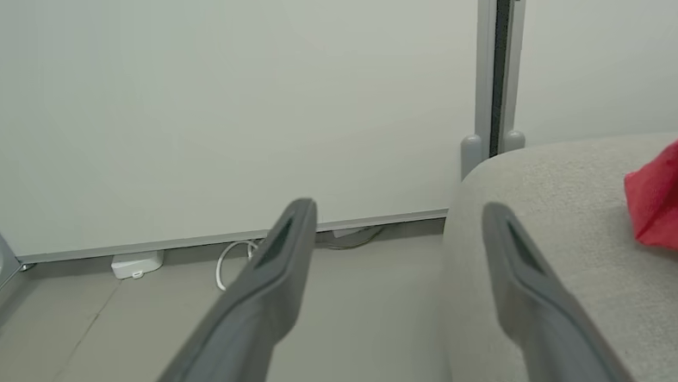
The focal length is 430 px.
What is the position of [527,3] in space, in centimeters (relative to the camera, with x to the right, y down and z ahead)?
(29.2, -29.4, 61.6)

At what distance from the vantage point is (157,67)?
2.313 ft

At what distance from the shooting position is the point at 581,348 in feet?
0.204

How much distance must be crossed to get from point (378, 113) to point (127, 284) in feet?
2.066

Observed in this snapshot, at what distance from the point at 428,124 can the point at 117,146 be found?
1.784 feet

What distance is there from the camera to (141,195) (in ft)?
2.750

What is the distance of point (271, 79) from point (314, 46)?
0.293 ft

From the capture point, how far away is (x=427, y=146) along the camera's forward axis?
2.496 ft

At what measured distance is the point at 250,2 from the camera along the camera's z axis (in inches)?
25.40

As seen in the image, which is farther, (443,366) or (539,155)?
(443,366)

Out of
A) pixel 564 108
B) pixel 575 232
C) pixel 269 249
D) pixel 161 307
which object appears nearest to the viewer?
pixel 269 249

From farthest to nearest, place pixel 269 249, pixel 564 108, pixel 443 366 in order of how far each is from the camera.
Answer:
pixel 564 108, pixel 443 366, pixel 269 249

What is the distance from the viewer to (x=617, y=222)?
1.036 feet

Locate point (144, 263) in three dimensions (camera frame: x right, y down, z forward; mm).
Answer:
(-405, 151, 942)

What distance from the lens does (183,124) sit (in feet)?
2.485

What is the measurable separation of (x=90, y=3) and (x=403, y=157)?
1.767ft

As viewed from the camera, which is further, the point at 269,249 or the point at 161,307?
the point at 161,307

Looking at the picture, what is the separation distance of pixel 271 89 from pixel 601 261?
0.569 meters

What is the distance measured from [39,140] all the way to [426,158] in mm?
673

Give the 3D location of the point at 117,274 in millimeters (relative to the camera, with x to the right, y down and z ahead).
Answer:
(-459, 174, 943)

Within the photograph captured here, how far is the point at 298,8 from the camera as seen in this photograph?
645mm

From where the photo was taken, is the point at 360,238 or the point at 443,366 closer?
the point at 443,366

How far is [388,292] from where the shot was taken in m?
0.781
